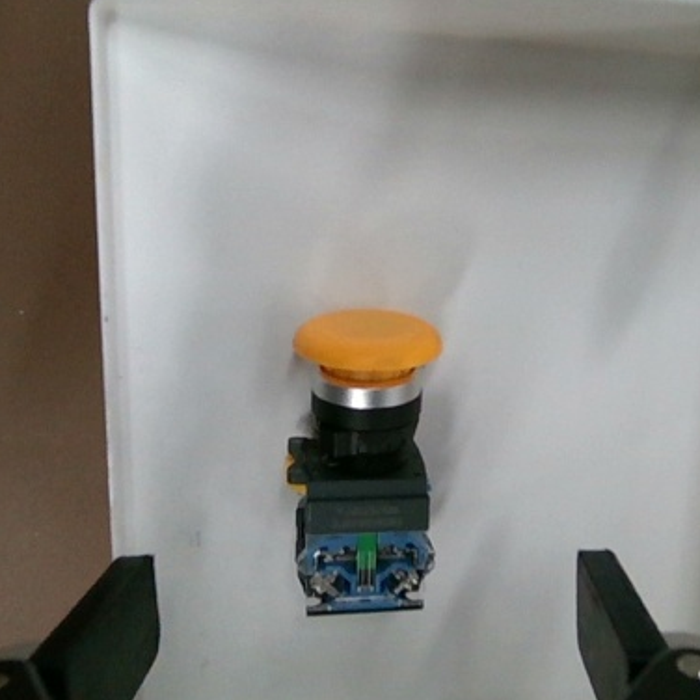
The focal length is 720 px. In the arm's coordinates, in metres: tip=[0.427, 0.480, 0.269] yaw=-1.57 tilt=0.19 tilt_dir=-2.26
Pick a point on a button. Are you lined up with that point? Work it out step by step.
Button: pixel (365, 451)
Spot straight below the gripper: (360, 518)
Gap right in the image ≈ 0.003 m
Gap up in the image ≈ 0.016 m
Image right, in the arm's axes = (cos(yaw), sin(yaw)) = (cos(-1.57), sin(-1.57)) = (0.001, -1.000)
Image up, in the arm's axes = (-sin(yaw), cos(yaw)) = (1.000, 0.001)
Move = gap right * image right + gap up * image up = 0.003 * (0.001, -1.000) + 0.016 * (1.000, 0.001) = (0.016, -0.003) m
Target = tip + move = (0.427, 0.480) + (0.016, -0.003) = (0.443, 0.477) m
Length of the move = sqrt(0.016^2 + (-0.003)^2) = 0.016 m
Lined up (within 0.02 m)? 0.016 < 0.02, so yes
